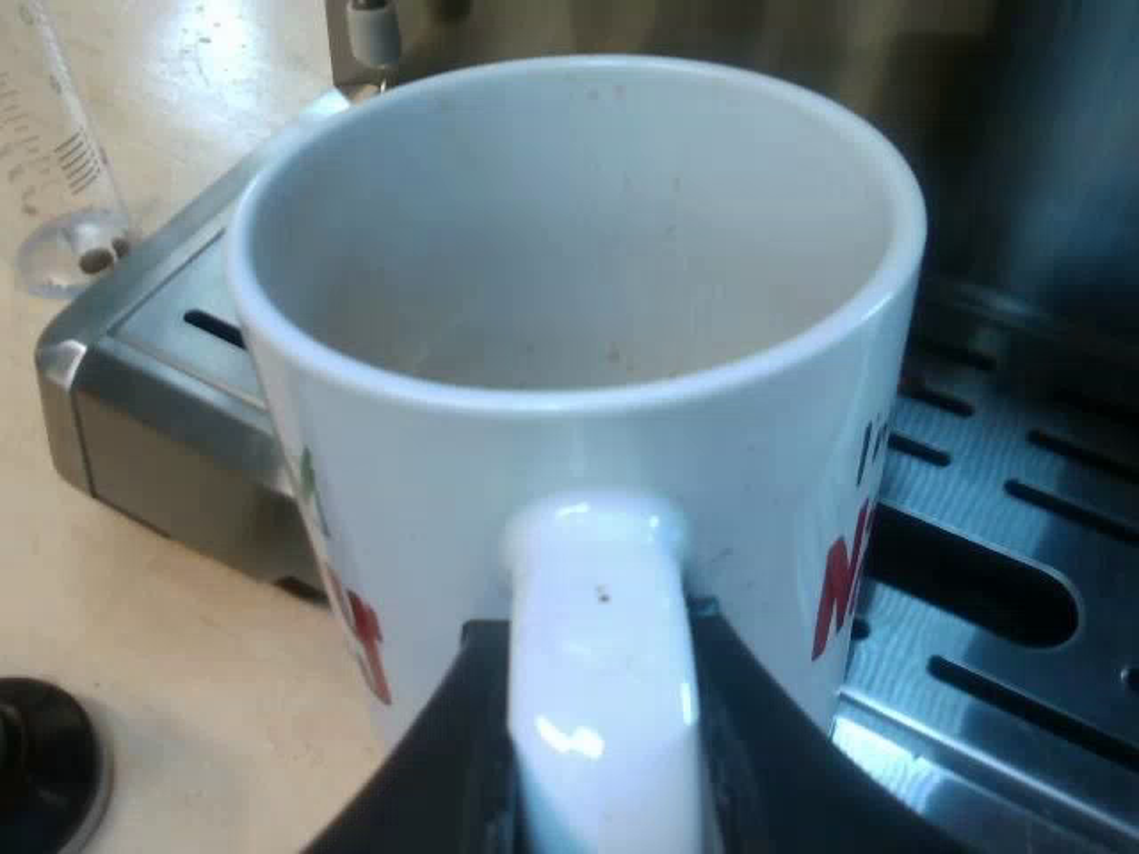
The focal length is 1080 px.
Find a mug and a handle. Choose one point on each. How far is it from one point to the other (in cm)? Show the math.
Mug: pixel (575, 306), depth ≈ 18.1 cm
Handle: pixel (602, 707), depth ≈ 9.0 cm
Difference in the image plane ≈ 4.5 cm
Depth difference = 18.1 - 9.0 = 9.1 cm
Total distance = √(difference in the image plane² + depth difference²) = √(4.5² + 9.1²) = 10.2 cm
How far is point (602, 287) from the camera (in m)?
0.179
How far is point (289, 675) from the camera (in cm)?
27.2
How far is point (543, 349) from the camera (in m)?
0.185
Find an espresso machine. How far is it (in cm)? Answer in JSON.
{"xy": [986, 719], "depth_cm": 20.5}
